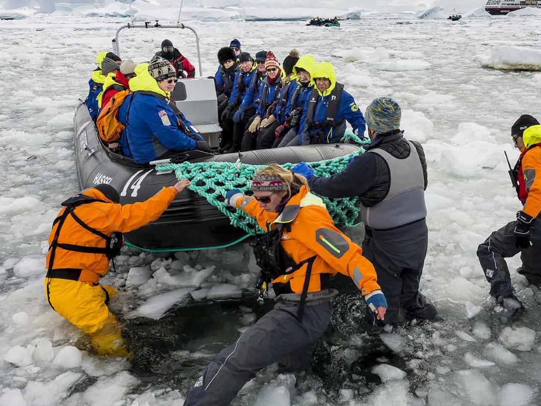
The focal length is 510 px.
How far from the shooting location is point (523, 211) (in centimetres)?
302

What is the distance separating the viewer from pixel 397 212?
9.45 feet

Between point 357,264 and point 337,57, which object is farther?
point 337,57

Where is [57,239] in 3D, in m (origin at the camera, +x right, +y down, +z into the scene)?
(-1.24, 0.22, 3.19)

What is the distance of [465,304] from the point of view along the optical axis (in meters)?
3.41

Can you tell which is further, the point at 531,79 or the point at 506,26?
the point at 506,26

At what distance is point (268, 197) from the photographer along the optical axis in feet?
8.52

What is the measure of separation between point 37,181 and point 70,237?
352cm

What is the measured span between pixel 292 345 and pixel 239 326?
0.92m

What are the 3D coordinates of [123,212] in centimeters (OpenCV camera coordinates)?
(-88, 6, 324)

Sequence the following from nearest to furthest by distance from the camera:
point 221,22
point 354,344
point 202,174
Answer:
point 354,344 → point 202,174 → point 221,22

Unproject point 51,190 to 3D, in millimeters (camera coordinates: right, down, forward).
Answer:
(-2396, -139, 6038)

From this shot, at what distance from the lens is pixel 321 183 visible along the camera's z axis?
9.68 ft

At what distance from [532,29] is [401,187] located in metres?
37.6

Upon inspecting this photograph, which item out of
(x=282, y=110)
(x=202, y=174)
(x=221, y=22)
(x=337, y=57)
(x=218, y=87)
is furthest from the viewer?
(x=221, y=22)

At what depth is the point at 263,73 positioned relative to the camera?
20.6 ft

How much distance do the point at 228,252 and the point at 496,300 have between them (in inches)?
84.6

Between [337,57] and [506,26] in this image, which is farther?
[506,26]

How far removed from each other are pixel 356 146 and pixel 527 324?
210 centimetres

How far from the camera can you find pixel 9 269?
4.31 m

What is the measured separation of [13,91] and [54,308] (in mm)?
10868

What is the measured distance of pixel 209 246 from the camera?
3.90 meters

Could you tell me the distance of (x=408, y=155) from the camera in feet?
9.33
